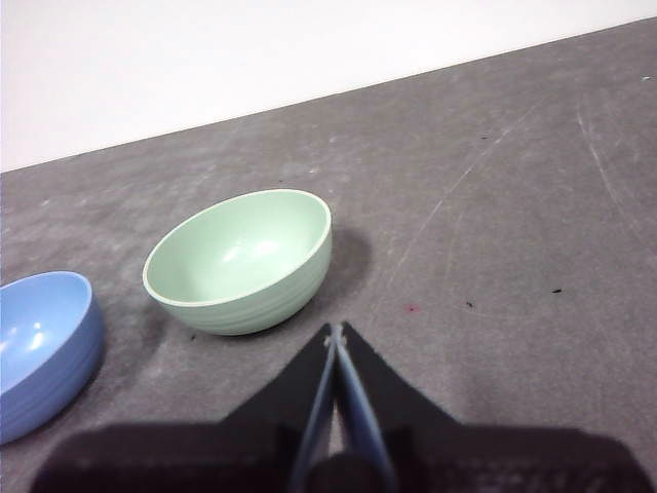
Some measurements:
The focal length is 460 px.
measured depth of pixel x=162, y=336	14 in.
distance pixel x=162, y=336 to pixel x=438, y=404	8 in.
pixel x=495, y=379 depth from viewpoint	10 in.
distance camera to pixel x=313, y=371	4 in.
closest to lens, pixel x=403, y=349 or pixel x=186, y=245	Pixel x=403, y=349.
